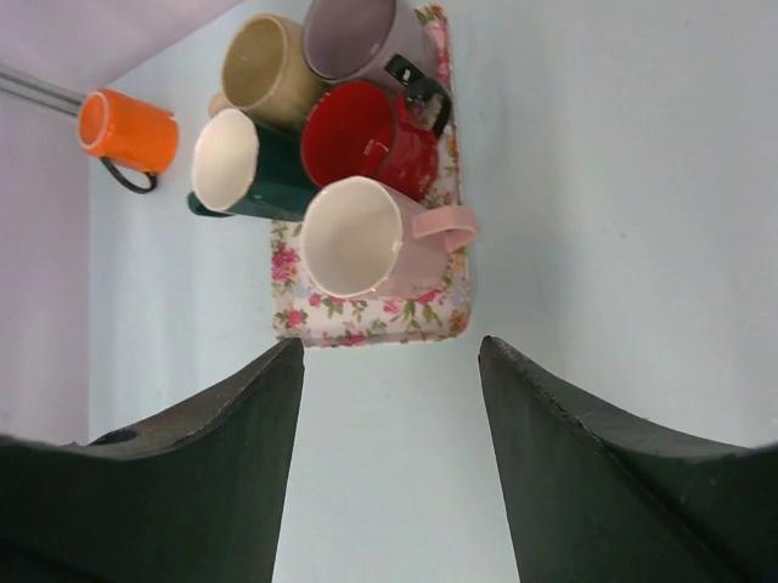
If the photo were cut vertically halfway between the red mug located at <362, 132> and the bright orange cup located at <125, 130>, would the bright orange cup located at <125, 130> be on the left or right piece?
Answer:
left
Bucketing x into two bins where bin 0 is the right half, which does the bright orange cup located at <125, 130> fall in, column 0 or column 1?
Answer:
column 1
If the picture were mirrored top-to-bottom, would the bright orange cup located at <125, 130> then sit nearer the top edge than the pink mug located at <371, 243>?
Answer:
no
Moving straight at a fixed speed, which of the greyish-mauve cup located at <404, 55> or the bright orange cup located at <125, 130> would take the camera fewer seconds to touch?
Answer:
the greyish-mauve cup
